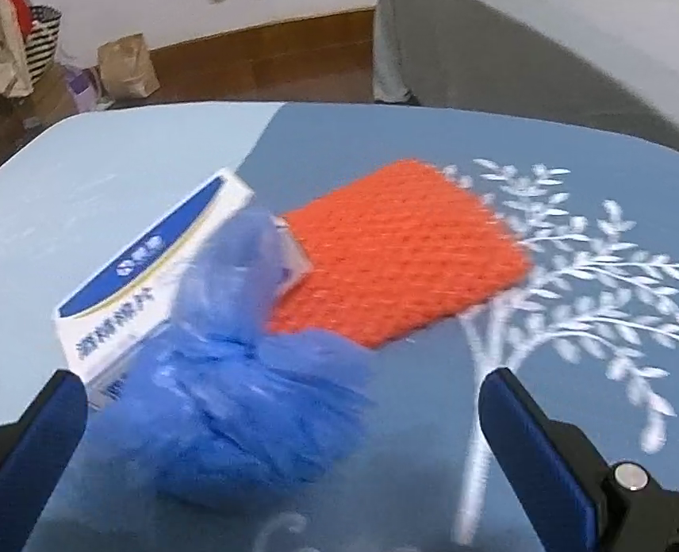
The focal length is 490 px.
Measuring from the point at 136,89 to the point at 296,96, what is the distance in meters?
0.678

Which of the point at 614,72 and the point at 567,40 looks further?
the point at 567,40

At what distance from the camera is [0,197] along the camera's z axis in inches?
13.15

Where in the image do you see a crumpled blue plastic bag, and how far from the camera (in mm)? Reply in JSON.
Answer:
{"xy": [251, 421], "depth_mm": 130}

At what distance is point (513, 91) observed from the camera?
835 millimetres

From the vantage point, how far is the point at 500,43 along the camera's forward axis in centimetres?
82.7

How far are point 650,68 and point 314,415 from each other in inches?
26.17

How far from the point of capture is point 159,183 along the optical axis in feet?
1.020

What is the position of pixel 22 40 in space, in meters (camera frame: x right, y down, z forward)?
(-0.902, -0.676, 1.060)

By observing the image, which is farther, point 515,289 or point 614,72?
point 614,72

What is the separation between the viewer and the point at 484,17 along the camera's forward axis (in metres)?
0.863

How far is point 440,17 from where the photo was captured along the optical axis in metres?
1.070

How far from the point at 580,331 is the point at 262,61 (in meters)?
1.992

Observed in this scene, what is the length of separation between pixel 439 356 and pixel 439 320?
0.061 feet

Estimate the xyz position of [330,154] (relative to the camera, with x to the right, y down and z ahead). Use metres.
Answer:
(-0.005, -0.079, 0.310)

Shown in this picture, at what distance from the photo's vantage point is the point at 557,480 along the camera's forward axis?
0.254 feet

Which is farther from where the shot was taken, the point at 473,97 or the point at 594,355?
the point at 473,97

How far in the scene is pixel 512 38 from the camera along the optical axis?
777 millimetres
